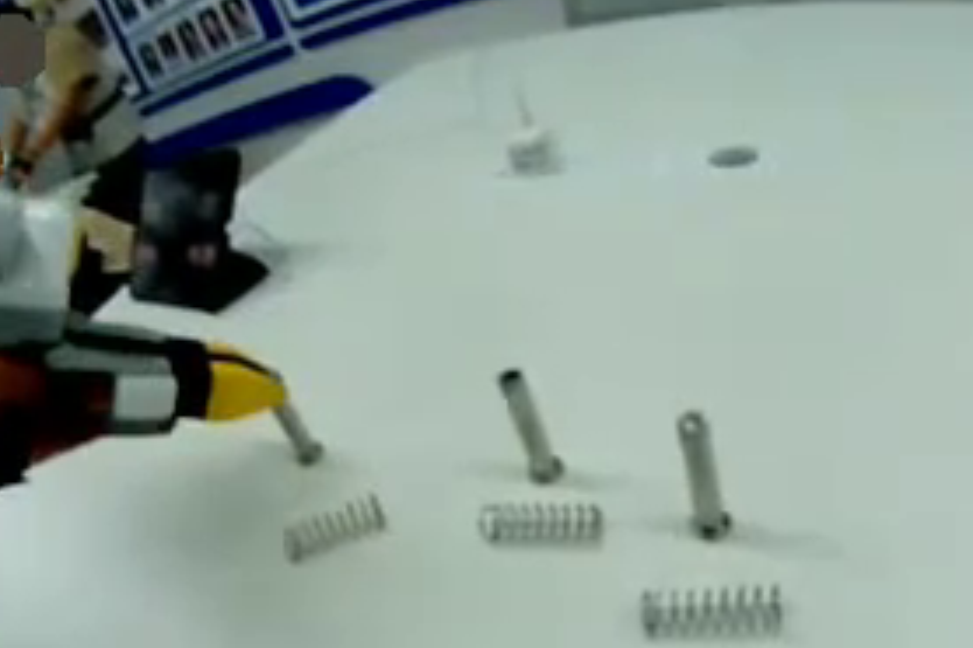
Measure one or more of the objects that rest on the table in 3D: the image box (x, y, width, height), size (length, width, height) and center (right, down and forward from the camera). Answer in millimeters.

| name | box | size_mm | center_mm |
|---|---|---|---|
| metal cylindrical rod | [679, 410, 53, 129] | [13, 8, 56] | [81, 59, 258] |

